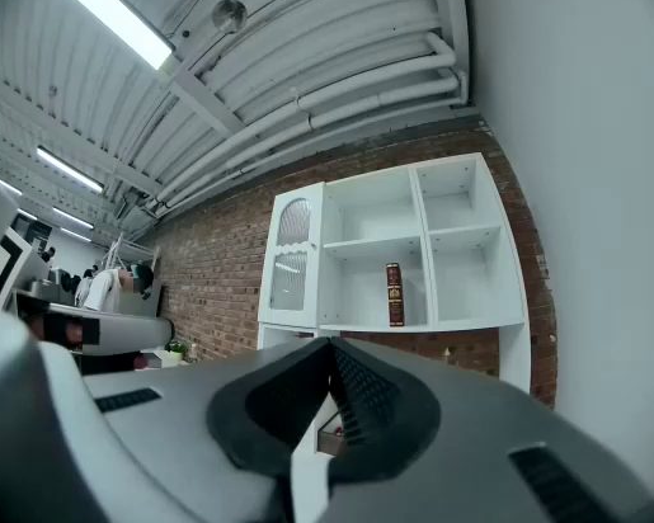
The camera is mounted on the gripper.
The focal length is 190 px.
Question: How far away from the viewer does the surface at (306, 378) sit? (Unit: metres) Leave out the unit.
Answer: 0.086

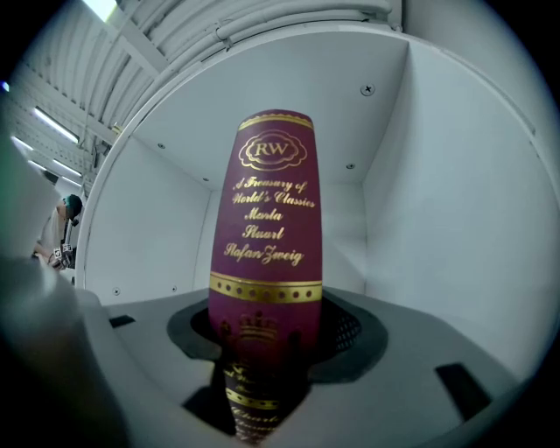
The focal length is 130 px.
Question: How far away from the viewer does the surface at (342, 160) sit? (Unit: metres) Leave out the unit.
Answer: 0.186

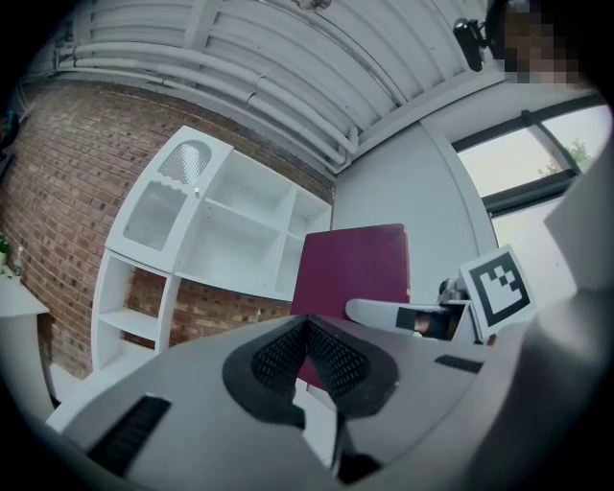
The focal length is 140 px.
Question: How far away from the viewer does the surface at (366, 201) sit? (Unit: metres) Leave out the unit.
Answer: 1.191

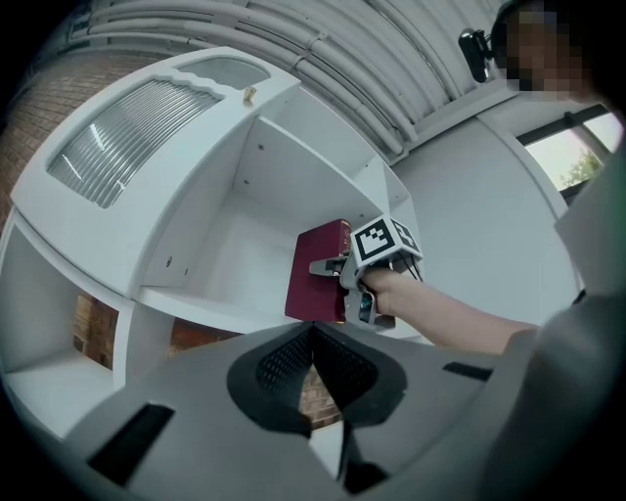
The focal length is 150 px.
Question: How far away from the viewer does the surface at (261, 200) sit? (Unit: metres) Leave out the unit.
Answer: 0.424

